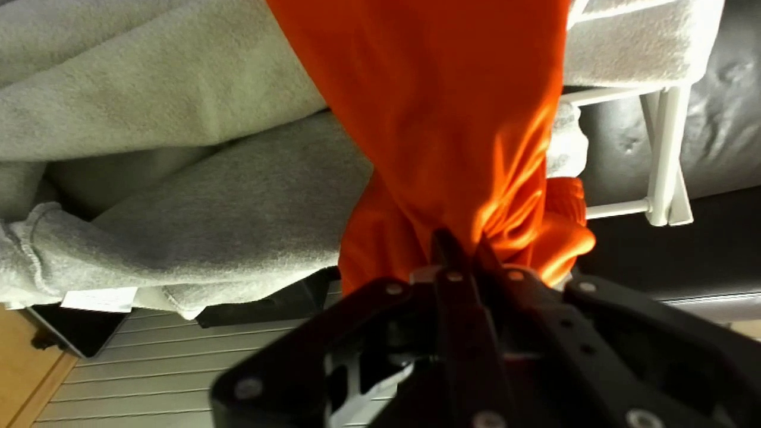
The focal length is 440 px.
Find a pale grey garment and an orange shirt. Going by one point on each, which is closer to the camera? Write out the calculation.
Pale grey garment: at (220, 235), depth ≈ 26.6 cm
Orange shirt: at (434, 72), depth ≈ 16.1 cm
Comparison: 16.1 < 26.6
Closer: orange shirt
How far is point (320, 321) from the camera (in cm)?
10.6
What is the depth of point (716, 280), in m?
1.021
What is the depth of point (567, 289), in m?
0.124
